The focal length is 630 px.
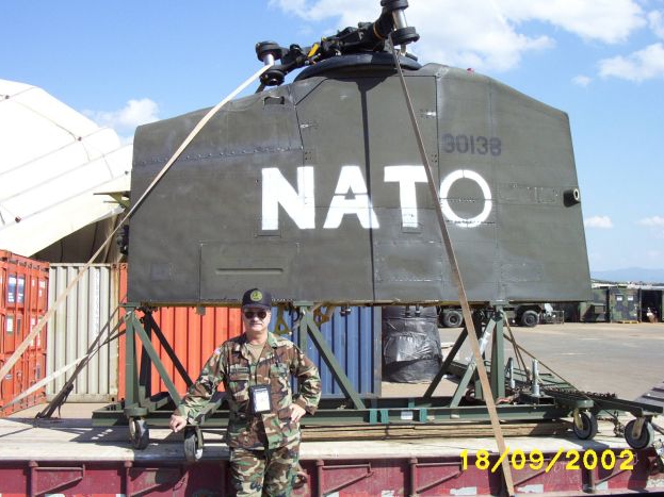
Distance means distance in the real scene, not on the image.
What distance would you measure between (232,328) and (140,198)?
24.1 feet

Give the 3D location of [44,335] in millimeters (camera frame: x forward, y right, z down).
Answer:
(12418, -5628, 1709)

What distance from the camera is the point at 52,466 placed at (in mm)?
5017

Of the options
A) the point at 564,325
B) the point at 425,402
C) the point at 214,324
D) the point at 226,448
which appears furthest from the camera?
the point at 564,325

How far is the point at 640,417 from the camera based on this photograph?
17.4ft

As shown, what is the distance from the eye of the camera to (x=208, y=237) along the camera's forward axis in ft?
19.0

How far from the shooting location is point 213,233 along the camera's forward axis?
228 inches

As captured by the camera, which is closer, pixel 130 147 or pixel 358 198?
pixel 358 198

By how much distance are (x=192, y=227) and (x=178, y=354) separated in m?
7.47

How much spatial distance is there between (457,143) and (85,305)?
9.46 m

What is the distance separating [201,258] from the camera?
5.77 m

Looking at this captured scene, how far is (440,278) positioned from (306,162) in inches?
65.0

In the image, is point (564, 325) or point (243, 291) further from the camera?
point (564, 325)

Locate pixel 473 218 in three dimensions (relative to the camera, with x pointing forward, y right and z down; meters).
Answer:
(6.00, 1.35, -0.28)

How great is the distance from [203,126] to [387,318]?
10282 millimetres

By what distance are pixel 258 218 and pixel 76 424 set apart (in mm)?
2956

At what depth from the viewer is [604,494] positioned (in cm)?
525

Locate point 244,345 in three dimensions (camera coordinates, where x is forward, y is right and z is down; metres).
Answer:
(4.66, -0.64, 0.71)

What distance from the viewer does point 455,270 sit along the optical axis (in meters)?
5.29

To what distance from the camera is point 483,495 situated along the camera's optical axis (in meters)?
5.17

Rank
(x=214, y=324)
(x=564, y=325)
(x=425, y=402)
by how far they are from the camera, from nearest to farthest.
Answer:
(x=425, y=402), (x=214, y=324), (x=564, y=325)

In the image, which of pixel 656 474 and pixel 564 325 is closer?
pixel 656 474

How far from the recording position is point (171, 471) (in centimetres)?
503
